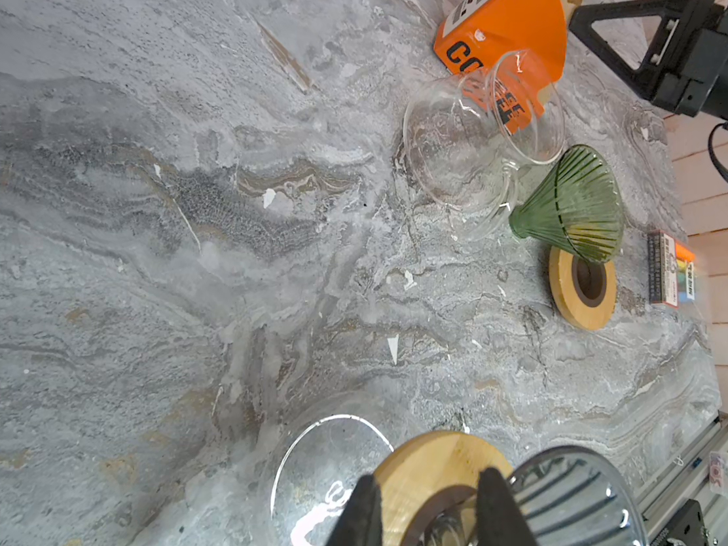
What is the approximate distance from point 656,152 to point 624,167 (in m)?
0.10

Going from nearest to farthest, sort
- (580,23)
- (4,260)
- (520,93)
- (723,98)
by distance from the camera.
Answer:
(4,260)
(723,98)
(580,23)
(520,93)

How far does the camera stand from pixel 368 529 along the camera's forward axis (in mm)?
80

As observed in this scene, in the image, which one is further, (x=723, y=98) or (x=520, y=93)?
(x=520, y=93)

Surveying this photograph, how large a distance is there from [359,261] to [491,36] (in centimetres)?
20.4

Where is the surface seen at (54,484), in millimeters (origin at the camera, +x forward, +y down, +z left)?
(235, 90, 140)

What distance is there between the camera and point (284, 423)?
0.942 feet

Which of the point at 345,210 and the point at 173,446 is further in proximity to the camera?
the point at 345,210

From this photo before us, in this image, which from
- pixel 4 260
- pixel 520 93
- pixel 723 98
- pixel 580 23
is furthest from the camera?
pixel 520 93

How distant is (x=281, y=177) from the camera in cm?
30.1

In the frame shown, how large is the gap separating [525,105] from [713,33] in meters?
0.15

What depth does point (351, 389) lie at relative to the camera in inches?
12.20

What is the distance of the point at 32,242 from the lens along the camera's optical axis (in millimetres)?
238

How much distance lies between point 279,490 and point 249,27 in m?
0.28

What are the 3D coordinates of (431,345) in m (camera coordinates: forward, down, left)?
(0.346, 0.053, -0.055)

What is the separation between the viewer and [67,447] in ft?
0.78

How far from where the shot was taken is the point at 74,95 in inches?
9.90

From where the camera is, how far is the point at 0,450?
0.23 m

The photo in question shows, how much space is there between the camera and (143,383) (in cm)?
25.5

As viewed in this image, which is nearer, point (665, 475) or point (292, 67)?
point (292, 67)

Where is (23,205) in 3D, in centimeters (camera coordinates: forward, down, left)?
(23.8, -3.2, 16.1)

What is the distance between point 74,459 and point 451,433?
0.18 m

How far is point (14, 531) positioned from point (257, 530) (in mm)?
109
